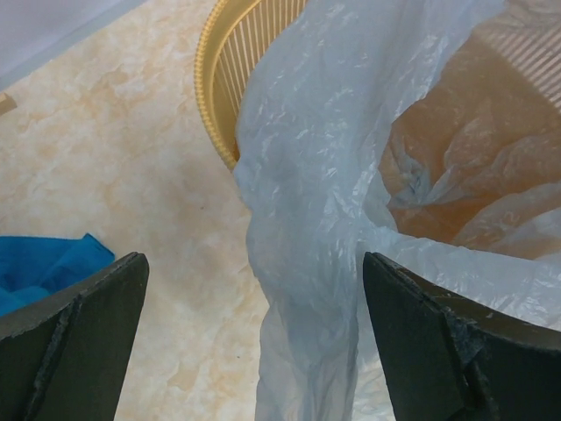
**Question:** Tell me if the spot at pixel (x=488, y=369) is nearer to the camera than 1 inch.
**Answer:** No

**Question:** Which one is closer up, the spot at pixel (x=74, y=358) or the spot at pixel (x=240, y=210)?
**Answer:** spot at pixel (x=74, y=358)

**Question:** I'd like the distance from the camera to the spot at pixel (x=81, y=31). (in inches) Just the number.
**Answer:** 21

